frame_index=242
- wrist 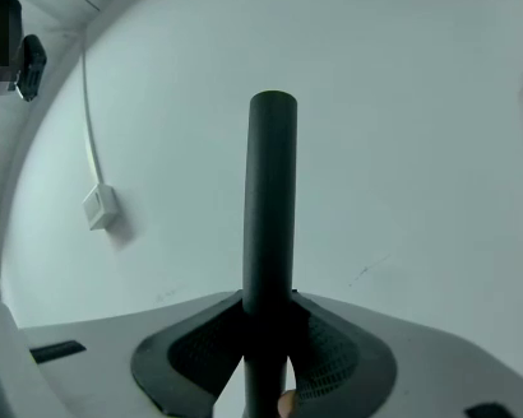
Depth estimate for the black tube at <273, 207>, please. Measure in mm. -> 80 millimetres
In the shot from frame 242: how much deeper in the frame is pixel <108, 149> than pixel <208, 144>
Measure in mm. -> 82 millimetres
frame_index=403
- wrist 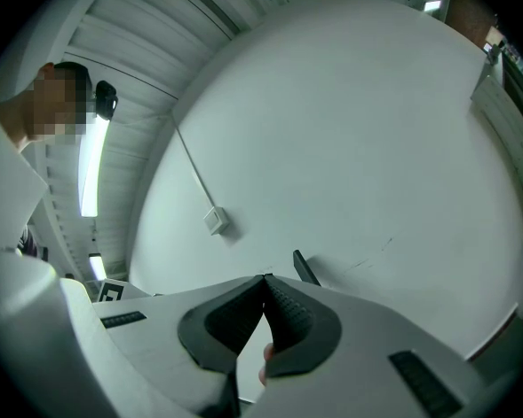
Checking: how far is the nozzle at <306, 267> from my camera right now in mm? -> 326 millimetres
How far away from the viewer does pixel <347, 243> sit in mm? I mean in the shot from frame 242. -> 290 millimetres
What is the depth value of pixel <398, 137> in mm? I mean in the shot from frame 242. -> 266 millimetres
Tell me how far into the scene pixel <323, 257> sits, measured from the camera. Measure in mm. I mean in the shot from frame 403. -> 358 millimetres
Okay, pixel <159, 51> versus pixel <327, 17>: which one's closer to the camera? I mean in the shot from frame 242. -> Pixel <327, 17>
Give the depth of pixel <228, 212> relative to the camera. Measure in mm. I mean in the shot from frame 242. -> 342 millimetres
